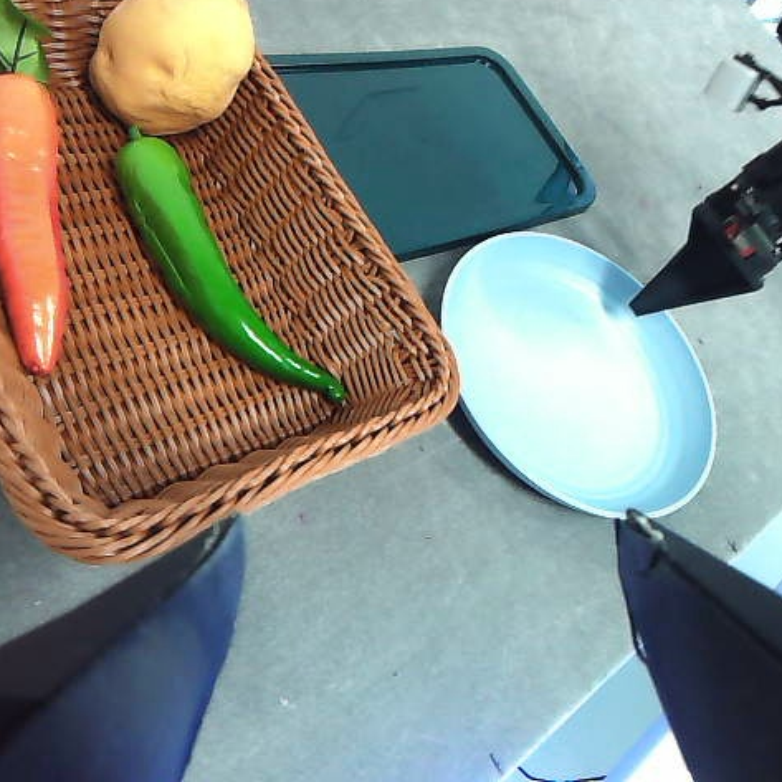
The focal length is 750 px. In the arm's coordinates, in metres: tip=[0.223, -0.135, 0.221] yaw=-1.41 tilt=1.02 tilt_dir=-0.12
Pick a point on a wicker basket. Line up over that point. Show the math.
Wicker basket: pixel (389, 343)
Spot straight below the gripper: (214, 740)
Error right in the picture ~ 0.047 m
Error up in the picture ~ 0.173 m
Picture right, in the arm's axes = (cos(yaw), sin(yaw)) = (cos(-1.41), sin(-1.41)) = (0.160, -0.987)
Picture up, in the arm's axes = (-sin(yaw), cos(yaw)) = (0.987, 0.160)
Move = error right * picture right + error up * picture up = 0.047 * (0.160, -0.987) + 0.173 * (0.987, 0.160) = (0.178, -0.019) m
Target = tip + move = (0.223, -0.135) + (0.178, -0.019) = (0.401, -0.154) m
Length of the move = sqrt(0.178**2 + (-0.019)**2) = 0.179 m
Lined up to begin with (within 0.02 m)? 0.179 >= 0.02, so no
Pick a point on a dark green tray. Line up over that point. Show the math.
Dark green tray: pixel (438, 136)
Spot straight below the gripper: (214, 740)
Error right in the picture ~ 0.090 m
Error up in the picture ~ 0.394 m
Picture right, in the arm's axes = (cos(yaw), sin(yaw)) = (cos(-1.41), sin(-1.41)) = (0.160, -0.987)
Picture up, in the arm's axes = (-sin(yaw), cos(yaw)) = (0.987, 0.160)
Move = error right * picture right + error up * picture up = 0.090 * (0.160, -0.987) + 0.394 * (0.987, 0.160) = (0.403, -0.026) m
Target = tip + move = (0.223, -0.135) + (0.403, -0.026) = (0.626, -0.161) m
Length of the move = sqrt(0.403**2 + (-0.026)**2) = 0.404 m
Lined up to begin with (within 0.02 m)? 0.404 >= 0.02, so no
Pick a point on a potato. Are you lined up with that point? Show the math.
Potato: pixel (174, 57)
Spot straight below the gripper: (214, 740)
Error right in the picture ~ -0.079 m
Error up in the picture ~ 0.277 m
Picture right, in the arm's axes = (cos(yaw), sin(yaw)) = (cos(-1.41), sin(-1.41)) = (0.160, -0.987)
Picture up, in the arm's axes = (-sin(yaw), cos(yaw)) = (0.987, 0.160)
Move = error right * picture right + error up * picture up = -0.079 * (0.160, -0.987) + 0.277 * (0.987, 0.160) = (0.261, 0.122) m
Target = tip + move = (0.223, -0.135) + (0.261, 0.122) = (0.484, -0.013) m
Length of the move = sqrt(0.261**2 + 0.122**2) = 0.288 m
Lined up (within 0.02 m)? 0.288 >= 0.02, so no
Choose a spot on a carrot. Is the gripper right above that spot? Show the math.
Carrot: pixel (20, 195)
Spot straight below the gripper: (214, 740)
Error right in the picture ~ -0.122 m
Error up in the picture ~ 0.194 m
Picture right, in the arm's axes = (cos(yaw), sin(yaw)) = (cos(-1.41), sin(-1.41)) = (0.160, -0.987)
Picture up, in the arm's axes = (-sin(yaw), cos(yaw)) = (0.987, 0.160)
Move = error right * picture right + error up * picture up = -0.122 * (0.160, -0.987) + 0.194 * (0.987, 0.160) = (0.172, 0.151) m
Target = tip + move = (0.223, -0.135) + (0.172, 0.151) = (0.395, 0.016) m
Length of the move = sqrt(0.172**2 + 0.151**2) = 0.229 m
Lined up (within 0.02 m)? 0.229 >= 0.02, so no
